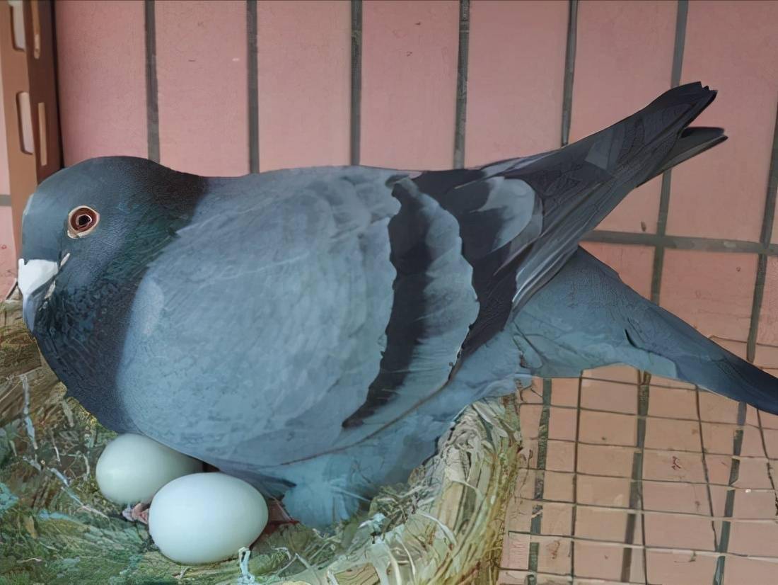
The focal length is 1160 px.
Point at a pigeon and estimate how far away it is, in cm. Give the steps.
Location: (351, 301)
Endpoints: (30, 328), (770, 377)
Apparent size = sqrt((770 - 30)^2 + (377 - 328)^2) = 742 px
Physical size ≈ 25.7 cm
Depth = focal length * physical size / apparent size = 1160 * 25.7 / 742 = 40.2 cm
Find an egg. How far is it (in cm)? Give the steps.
Location: (206, 518)
Endpoints: (148, 527), (266, 507)
Apparent size = sqrt((266 - 148)^2 + (527 - 507)^2) = 120 px
Physical size ≈ 4.1 cm
Depth = focal length * physical size / apparent size = 1160 * 4.1 / 120 = 39.6 cm
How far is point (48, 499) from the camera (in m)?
0.444
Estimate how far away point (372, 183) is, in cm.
41.5
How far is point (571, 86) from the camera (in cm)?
54.3
